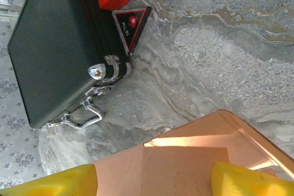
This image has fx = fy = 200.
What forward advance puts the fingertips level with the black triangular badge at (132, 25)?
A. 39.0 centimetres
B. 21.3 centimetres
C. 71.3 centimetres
B.
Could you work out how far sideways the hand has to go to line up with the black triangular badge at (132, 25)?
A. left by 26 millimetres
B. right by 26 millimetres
A.
